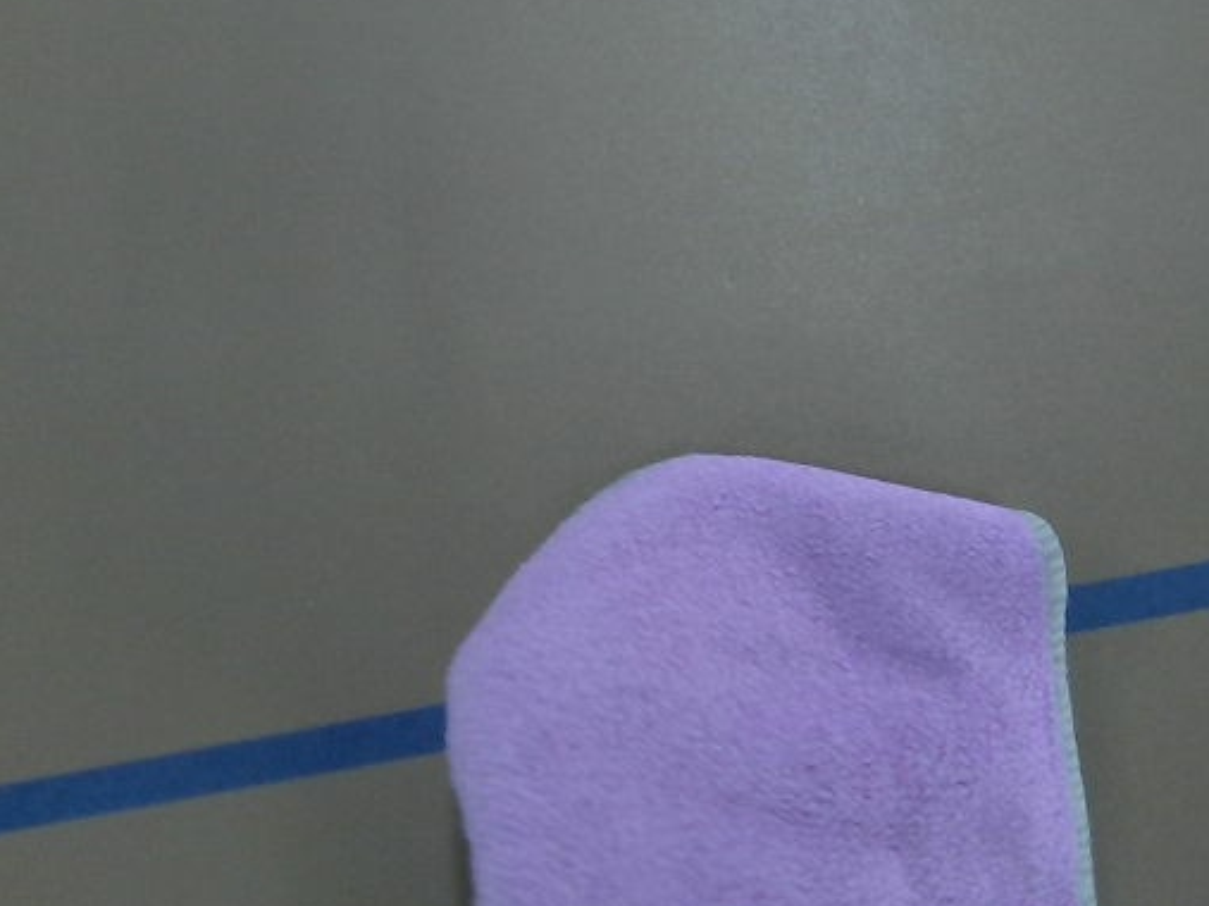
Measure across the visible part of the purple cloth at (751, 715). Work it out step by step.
True size ~ 12.6 cm
Edge pixels: (449, 715), (1069, 715)
Apparent size = 1069 - 449 = 620 px
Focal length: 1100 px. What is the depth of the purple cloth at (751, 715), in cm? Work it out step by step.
Depth = focal length * true size / apparent size = 1100 * 12.6 / 620 = 22.4 cm
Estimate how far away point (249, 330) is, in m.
0.26
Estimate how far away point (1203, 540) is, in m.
0.24
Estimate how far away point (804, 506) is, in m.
0.23
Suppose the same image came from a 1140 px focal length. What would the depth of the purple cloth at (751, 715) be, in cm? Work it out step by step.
Depth = focal length * true size / apparent size = 1140 * 12.6 / 620 = 23.2 cm
